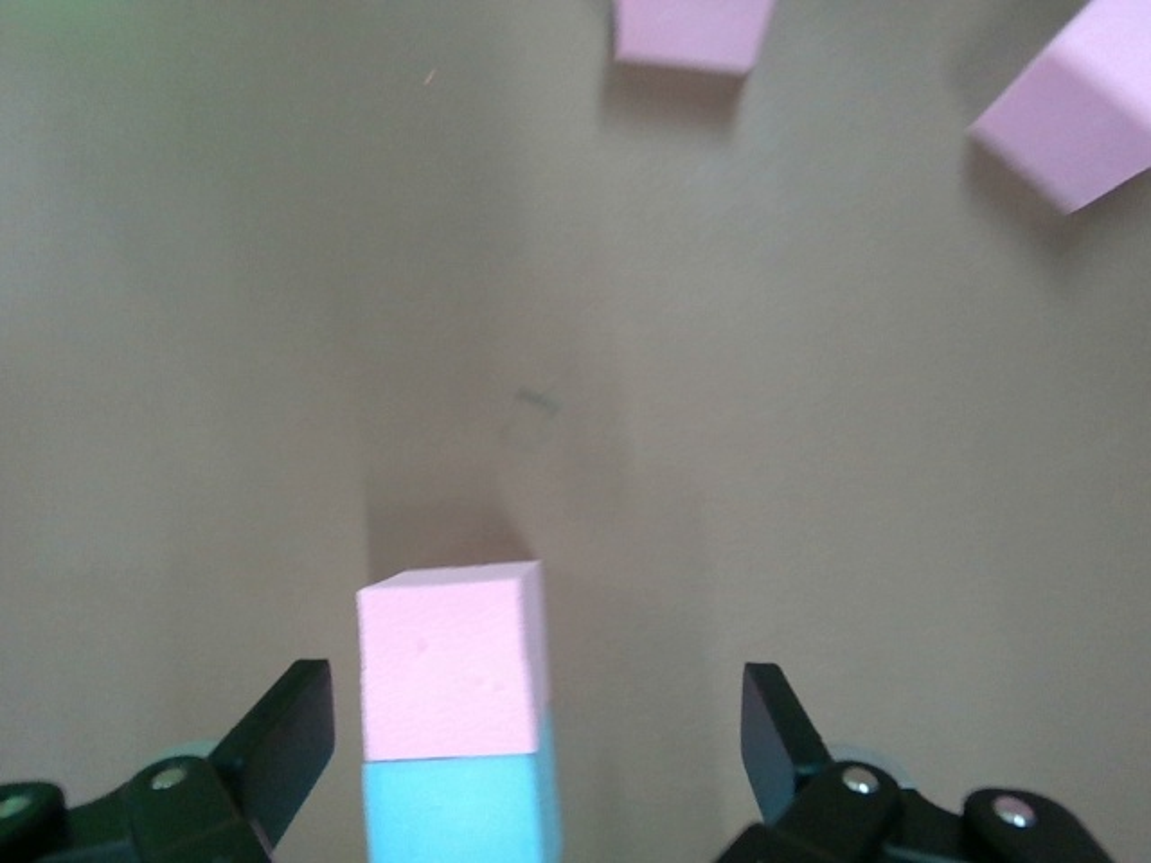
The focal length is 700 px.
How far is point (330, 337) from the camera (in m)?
0.32
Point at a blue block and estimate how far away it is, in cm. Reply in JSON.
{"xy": [437, 809], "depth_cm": 23.9}
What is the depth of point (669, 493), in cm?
30.5
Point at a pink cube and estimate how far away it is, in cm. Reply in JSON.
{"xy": [1069, 124], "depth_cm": 27.1}
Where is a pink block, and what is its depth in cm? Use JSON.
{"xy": [696, 35], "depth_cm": 29.0}
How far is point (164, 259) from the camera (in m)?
0.33
